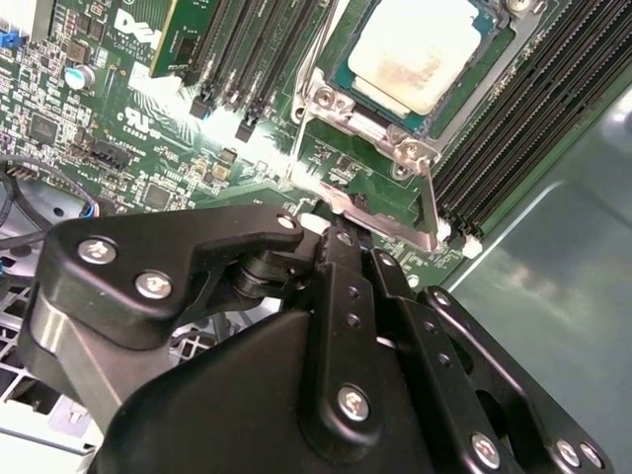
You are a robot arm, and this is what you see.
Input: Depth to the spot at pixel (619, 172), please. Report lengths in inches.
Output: ~6 in
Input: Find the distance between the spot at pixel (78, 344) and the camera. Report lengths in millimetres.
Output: ~65 mm
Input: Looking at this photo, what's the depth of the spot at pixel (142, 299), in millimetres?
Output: ~65 mm
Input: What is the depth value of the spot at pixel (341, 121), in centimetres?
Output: ~18 cm
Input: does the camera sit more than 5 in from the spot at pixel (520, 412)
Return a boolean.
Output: false
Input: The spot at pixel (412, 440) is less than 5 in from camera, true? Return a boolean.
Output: true
